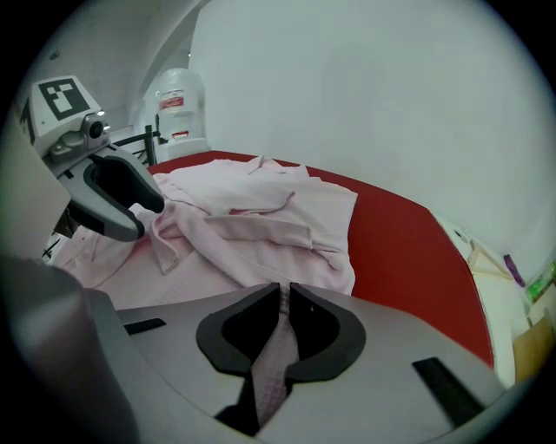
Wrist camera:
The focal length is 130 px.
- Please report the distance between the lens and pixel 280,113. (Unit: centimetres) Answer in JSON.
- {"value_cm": 46.9}
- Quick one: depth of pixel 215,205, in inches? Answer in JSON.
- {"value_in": 7.0}
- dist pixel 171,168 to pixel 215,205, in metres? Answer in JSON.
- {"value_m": 0.466}
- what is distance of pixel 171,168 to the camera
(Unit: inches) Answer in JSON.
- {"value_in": 16.3}
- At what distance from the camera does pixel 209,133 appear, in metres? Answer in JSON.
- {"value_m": 0.709}
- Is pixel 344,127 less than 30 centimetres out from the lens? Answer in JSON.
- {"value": false}
